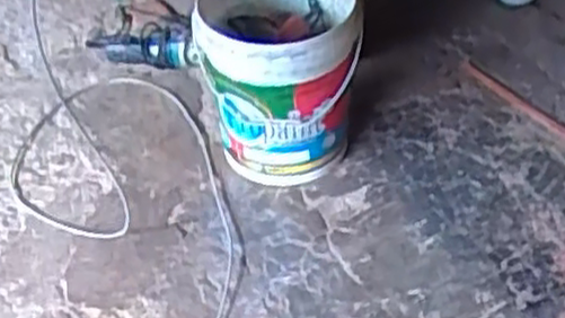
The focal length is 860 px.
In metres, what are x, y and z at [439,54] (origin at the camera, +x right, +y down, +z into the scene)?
(0.375, -0.249, 2.079)

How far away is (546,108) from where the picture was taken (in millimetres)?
1928

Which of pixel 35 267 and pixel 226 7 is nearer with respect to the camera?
pixel 35 267

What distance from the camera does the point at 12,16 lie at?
2235mm

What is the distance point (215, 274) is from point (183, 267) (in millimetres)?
62

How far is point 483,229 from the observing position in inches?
65.21

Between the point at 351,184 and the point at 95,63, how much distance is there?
73.2cm

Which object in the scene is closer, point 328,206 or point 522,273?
point 522,273

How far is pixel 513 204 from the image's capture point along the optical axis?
1.700 meters

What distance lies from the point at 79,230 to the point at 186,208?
0.218 metres

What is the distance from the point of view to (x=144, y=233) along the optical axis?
168.4 centimetres

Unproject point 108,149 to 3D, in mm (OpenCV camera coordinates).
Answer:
(-374, -20, 1856)

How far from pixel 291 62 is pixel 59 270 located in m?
0.580

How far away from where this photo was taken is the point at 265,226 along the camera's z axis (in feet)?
5.575

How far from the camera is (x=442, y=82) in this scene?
2.052 metres

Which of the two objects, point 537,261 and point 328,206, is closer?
point 537,261

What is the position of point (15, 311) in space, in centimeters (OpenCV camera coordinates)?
(-49.2, 28.1, 157.3)

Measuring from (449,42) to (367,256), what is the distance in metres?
0.699

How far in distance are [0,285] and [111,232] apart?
228mm

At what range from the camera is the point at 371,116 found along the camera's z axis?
192.8 centimetres

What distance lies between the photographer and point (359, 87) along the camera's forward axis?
2038 millimetres
